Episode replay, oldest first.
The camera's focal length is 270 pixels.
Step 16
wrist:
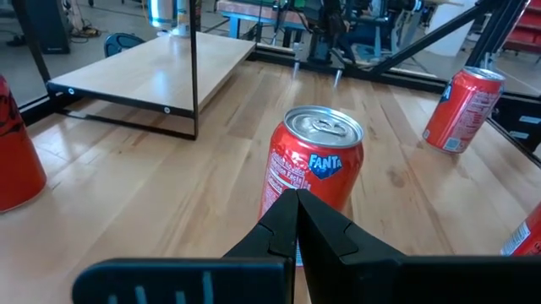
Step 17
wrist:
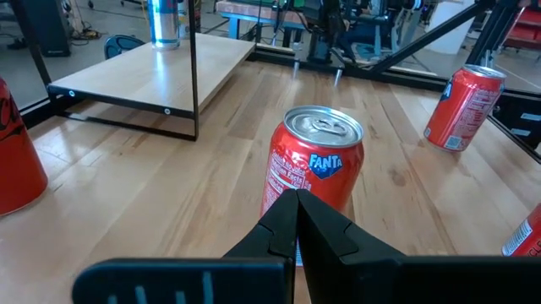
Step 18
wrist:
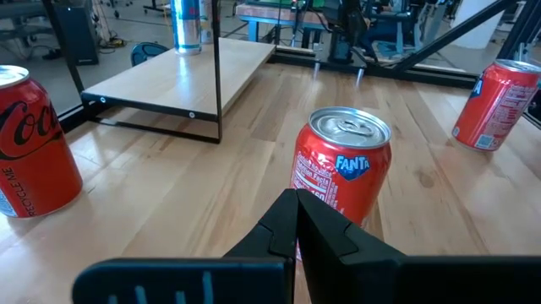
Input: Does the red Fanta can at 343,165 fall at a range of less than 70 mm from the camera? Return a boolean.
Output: False
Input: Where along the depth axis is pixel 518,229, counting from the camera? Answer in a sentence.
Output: It's about 286 mm away.
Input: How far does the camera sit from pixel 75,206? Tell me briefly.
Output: Roughly 265 mm from the viewpoint.
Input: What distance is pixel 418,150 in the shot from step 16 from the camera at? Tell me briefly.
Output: 428 mm or so.
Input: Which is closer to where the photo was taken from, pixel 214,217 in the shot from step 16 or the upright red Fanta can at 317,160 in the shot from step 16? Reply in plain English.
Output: The upright red Fanta can at 317,160 in the shot from step 16.
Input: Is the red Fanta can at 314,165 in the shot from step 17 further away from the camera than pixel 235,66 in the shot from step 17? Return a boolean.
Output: False
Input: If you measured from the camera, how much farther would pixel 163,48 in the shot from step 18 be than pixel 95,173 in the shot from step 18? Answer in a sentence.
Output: The gap is 282 mm.
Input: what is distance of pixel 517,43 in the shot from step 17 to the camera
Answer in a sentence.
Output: That's 4410 mm.
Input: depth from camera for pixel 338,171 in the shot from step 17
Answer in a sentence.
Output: I'd say 169 mm.
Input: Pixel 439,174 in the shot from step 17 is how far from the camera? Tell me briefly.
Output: Around 376 mm.
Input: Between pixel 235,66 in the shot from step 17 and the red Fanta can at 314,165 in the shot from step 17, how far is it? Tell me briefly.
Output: 395 mm
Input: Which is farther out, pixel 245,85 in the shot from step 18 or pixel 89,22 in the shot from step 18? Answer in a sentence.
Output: It's pixel 89,22 in the shot from step 18.
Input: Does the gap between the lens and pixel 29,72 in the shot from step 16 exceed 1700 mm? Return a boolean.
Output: True
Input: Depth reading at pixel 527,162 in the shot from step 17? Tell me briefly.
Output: 433 mm from the camera.
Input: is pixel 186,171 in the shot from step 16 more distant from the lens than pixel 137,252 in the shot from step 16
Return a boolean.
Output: True
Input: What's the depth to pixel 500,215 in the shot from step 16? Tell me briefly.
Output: 324 mm or so.
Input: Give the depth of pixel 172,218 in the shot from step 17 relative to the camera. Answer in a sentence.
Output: The depth is 258 mm.
